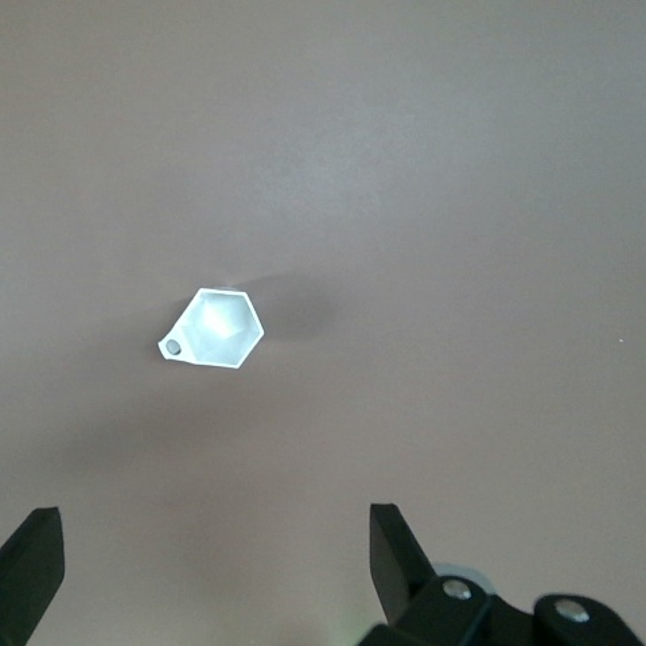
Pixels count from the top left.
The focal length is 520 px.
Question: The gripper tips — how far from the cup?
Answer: 44.2 centimeters

